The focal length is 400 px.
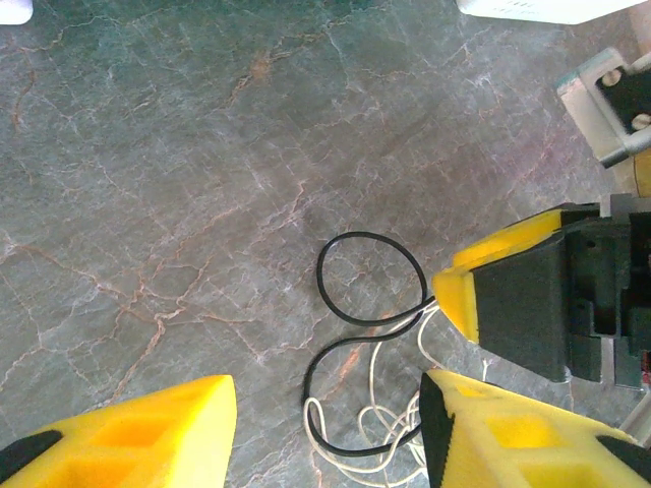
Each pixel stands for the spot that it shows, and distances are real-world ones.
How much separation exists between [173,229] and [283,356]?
0.283 feet

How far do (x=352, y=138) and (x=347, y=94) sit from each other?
0.102 ft

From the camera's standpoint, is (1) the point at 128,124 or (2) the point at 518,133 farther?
(2) the point at 518,133

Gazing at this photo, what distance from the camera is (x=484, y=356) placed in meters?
0.286

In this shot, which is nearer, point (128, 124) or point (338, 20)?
point (128, 124)

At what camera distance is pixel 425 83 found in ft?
0.989

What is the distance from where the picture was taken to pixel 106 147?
185 mm

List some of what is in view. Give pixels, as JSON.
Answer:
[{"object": "black cable", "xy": [369, 238]}]

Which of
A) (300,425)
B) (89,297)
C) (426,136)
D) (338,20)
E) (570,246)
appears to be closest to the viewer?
(570,246)

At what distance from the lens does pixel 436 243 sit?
28.0cm

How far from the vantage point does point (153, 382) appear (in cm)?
17.9

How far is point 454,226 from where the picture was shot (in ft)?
0.957

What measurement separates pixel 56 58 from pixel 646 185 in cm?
55.1

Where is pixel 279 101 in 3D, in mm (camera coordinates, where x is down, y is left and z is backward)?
(-85, 24, -236)

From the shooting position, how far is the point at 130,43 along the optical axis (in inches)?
7.81

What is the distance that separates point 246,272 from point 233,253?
1.2 cm

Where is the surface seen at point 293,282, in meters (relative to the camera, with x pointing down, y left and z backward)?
(0.021, 0.015, -0.222)

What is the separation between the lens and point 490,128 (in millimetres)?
332
